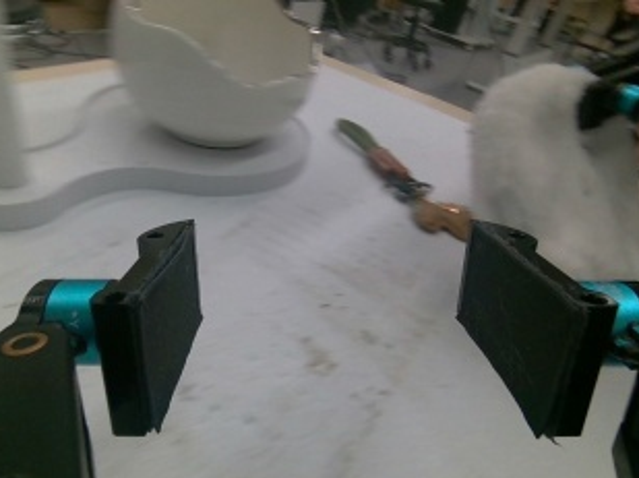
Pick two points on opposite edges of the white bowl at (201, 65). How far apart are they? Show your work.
Real size ≈ 12.3 cm
Opposite edges: (120, 73), (315, 73)
Apparent size = 315 − 120 = 195 px
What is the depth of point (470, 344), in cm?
22.9
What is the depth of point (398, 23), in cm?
373.7
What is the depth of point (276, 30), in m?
0.334
